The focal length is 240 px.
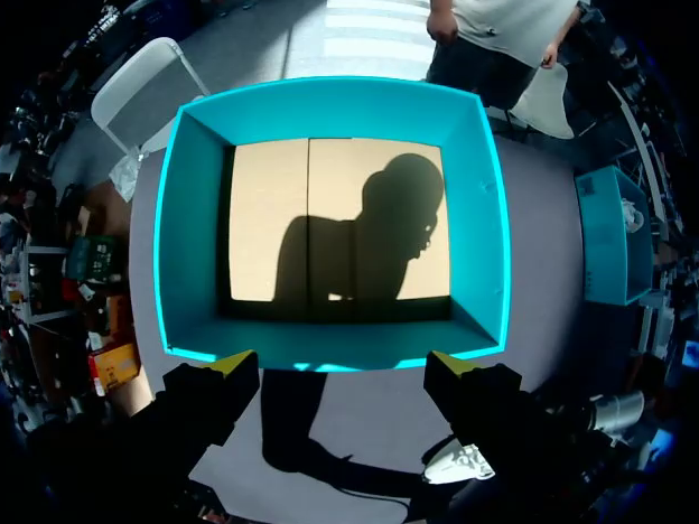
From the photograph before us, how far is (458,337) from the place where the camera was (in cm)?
24.8

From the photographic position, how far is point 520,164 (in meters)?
0.35

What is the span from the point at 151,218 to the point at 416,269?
0.48 meters

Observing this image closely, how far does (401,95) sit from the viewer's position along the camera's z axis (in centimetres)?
22.4

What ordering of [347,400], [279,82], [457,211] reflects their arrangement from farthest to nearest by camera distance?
[347,400], [457,211], [279,82]

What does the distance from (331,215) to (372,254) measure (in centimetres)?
8.1

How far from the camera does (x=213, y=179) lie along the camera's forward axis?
0.30 meters

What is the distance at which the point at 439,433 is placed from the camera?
341 mm

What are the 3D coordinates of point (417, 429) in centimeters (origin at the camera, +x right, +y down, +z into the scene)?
(12.5, 30.3, 34.0)

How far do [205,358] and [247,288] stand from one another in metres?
0.15

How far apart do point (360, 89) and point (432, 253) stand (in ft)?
0.81

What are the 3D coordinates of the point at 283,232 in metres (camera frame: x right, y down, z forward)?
(-0.094, -0.043, 0.329)

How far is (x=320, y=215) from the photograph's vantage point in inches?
13.07

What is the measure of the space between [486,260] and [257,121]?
1.122ft

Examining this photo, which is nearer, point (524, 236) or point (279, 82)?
point (279, 82)

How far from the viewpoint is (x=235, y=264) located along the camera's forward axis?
1.074 feet

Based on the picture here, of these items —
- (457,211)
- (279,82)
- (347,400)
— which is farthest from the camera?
(347,400)

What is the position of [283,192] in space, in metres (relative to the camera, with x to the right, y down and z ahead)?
(-0.096, -0.103, 0.329)

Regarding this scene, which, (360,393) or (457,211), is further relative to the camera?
(360,393)

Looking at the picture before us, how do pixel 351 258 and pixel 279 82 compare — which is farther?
pixel 351 258

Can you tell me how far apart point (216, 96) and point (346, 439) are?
551mm

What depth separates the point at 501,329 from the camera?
203 millimetres

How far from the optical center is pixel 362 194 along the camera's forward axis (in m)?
0.33
